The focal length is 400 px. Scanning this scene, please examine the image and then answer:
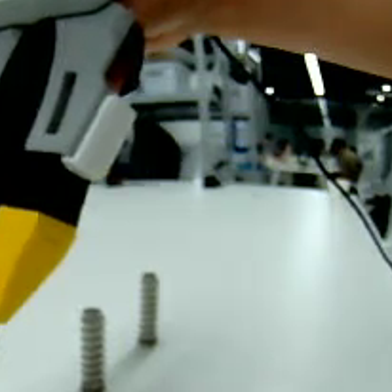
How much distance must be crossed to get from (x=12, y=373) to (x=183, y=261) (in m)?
0.332

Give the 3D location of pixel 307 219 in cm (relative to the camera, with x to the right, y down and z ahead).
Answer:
(27.3, 4.6, 95.7)

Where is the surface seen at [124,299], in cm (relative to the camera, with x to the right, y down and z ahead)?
(-7.2, 10.6, 40.2)

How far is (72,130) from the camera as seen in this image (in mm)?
135

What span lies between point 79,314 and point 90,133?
0.265 meters

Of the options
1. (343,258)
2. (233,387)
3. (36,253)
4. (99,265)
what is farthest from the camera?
(343,258)

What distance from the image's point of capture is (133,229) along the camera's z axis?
75.4 cm

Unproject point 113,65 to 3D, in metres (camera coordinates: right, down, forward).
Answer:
(-0.027, -0.048, 0.141)

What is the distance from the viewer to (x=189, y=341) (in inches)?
12.49

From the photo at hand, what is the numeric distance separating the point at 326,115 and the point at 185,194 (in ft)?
13.223

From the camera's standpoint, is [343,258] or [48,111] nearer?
[48,111]

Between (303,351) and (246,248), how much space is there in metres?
0.337

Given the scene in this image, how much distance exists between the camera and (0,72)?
6.04 inches

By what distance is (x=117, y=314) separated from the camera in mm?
362

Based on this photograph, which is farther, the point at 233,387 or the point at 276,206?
the point at 276,206

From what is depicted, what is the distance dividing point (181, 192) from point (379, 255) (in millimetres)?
810

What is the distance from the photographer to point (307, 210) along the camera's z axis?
1095mm

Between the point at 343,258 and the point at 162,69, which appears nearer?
the point at 343,258

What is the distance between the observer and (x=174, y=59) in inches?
104.56

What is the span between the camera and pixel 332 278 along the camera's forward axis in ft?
1.679

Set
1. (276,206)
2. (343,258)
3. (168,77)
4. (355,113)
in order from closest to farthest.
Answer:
(343,258) → (276,206) → (168,77) → (355,113)

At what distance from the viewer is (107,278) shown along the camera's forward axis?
46.4cm

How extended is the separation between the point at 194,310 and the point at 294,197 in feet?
3.506
